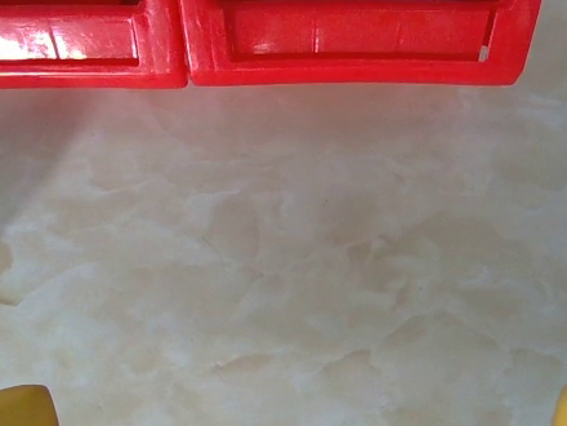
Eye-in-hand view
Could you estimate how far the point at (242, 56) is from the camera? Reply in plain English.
The picture puts the point at (242, 56) at a depth of 17.8 cm.

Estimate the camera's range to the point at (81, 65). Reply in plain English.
The camera depth at the point at (81, 65) is 18.3 cm.

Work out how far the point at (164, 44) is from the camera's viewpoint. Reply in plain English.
Looking through the camera, the point at (164, 44) is about 17.5 cm away.

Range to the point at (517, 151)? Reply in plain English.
The camera's distance to the point at (517, 151) comes out to 20.2 cm.

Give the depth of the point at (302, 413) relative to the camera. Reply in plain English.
The point at (302, 413) lies at roughly 18.1 cm from the camera.

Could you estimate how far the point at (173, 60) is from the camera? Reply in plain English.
The camera depth at the point at (173, 60) is 17.8 cm.

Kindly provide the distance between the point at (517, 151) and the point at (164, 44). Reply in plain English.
From the point at (517, 151) to the point at (164, 44) it is 14.2 cm.

